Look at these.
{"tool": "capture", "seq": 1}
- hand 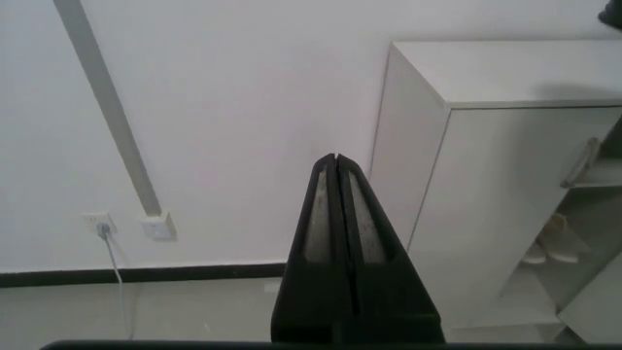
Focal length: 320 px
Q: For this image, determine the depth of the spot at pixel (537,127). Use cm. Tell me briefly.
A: Looks like 37.7 centimeters.
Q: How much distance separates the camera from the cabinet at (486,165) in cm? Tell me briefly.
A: Estimated at 40.8 centimeters.
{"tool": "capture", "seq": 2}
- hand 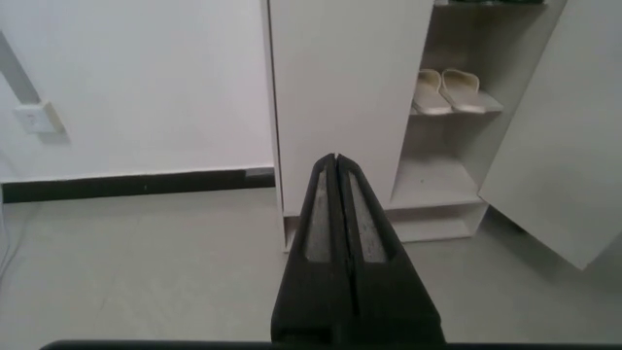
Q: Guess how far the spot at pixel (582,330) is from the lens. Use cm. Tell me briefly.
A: 62.6 centimeters.
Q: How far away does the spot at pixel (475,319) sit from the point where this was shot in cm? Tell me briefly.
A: Around 64.0 centimeters.
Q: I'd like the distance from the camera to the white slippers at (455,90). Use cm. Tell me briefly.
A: Roughly 64.1 centimeters from the viewpoint.
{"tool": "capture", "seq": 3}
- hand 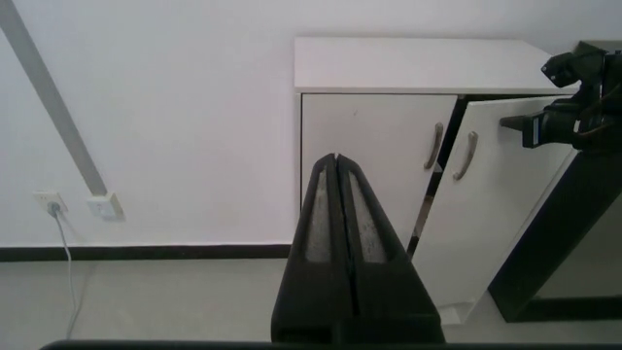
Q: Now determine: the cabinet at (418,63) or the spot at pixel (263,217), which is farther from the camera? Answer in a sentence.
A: I think the spot at pixel (263,217).
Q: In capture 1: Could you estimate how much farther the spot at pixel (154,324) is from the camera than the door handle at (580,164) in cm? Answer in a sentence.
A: The spot at pixel (154,324) is farther by 44.0 centimeters.
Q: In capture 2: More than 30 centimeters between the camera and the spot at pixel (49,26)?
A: yes
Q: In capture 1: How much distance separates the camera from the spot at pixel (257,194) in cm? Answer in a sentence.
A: The spot at pixel (257,194) sits about 76.0 centimeters away.
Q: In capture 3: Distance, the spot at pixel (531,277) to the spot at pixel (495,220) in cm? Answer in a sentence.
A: My estimate is 29.0 centimeters.
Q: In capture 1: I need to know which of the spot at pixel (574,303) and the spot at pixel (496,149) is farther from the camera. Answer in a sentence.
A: I'd go with the spot at pixel (574,303).
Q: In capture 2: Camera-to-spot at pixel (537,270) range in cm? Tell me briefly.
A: Roughly 71.9 centimeters from the viewpoint.
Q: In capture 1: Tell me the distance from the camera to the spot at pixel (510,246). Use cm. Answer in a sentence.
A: The camera is 54.1 centimeters from the spot at pixel (510,246).
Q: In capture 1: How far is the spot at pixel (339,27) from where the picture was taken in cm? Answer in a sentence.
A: The camera is 53.6 centimeters from the spot at pixel (339,27).
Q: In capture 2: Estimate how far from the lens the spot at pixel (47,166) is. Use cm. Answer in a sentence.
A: The camera is 79.5 centimeters from the spot at pixel (47,166).
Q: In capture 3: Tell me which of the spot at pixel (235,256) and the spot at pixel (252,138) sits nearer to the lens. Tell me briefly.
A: The spot at pixel (252,138), by the look of it.
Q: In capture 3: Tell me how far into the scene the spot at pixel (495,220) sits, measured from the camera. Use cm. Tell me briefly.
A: 61.1 centimeters.
